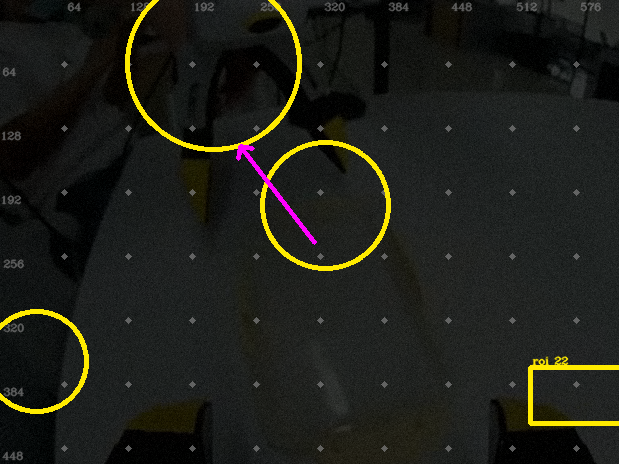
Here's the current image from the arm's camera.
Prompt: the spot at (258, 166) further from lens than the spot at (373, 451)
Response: Yep

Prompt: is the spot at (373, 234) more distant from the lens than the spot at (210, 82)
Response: Yep

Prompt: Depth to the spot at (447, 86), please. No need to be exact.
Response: ~2560 millimetres

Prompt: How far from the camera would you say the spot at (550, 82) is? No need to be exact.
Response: ~2829 millimetres

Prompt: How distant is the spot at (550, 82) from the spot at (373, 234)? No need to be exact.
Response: ~4015 millimetres

